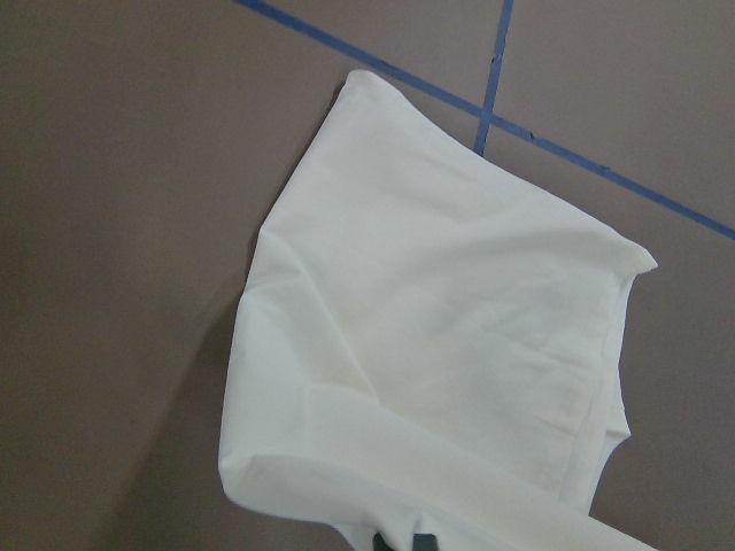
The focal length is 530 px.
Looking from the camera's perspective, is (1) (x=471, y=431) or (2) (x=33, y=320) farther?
(1) (x=471, y=431)

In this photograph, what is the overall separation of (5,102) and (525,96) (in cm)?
40.3

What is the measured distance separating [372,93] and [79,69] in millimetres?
207

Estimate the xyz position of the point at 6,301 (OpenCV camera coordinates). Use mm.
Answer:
(-216, 14, 318)

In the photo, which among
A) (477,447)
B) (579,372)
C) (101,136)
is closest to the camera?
(101,136)

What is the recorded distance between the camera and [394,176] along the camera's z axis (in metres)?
0.419

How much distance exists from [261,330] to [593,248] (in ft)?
0.992

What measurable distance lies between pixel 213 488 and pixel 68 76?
285 millimetres

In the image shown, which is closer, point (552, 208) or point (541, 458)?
point (541, 458)

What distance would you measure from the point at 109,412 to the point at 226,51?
0.263 meters

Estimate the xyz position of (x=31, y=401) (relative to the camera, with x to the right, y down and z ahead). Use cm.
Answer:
(-19.8, 7.2, 31.4)

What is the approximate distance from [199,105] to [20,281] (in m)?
0.164

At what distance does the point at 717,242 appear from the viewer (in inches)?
21.16

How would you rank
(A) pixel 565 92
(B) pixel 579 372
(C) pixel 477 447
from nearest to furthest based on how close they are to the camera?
(C) pixel 477 447 < (B) pixel 579 372 < (A) pixel 565 92

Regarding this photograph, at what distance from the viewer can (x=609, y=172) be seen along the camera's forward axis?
50.4 centimetres

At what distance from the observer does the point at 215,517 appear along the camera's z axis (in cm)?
33.7

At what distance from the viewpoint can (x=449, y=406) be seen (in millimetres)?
401

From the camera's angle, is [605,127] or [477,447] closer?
[477,447]

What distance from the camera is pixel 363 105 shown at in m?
0.418

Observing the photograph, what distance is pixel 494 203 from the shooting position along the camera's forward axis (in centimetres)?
44.7

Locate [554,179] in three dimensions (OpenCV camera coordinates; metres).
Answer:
(0.166, -0.089, 0.478)

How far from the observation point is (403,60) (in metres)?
0.443

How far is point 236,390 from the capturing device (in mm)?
318
